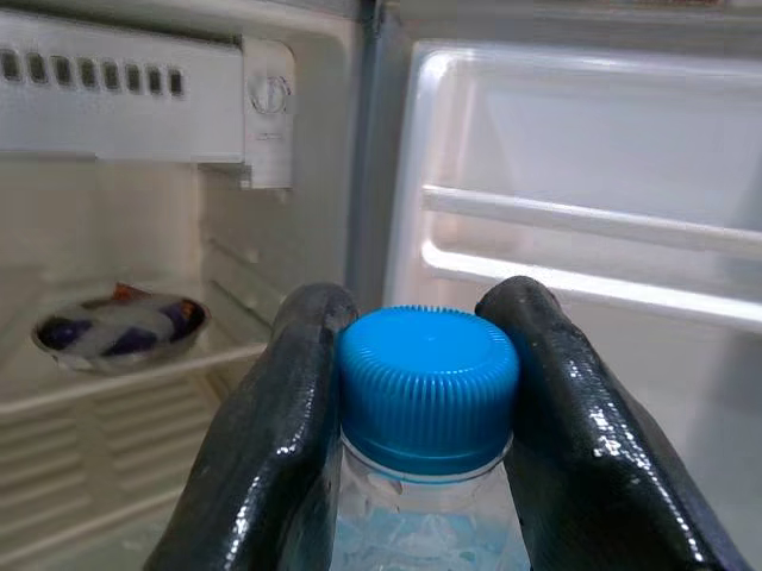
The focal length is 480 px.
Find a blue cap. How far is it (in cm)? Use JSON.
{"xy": [430, 374], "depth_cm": 6.7}
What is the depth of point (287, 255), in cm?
51.5
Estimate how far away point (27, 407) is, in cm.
41.9
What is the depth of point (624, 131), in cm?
32.6
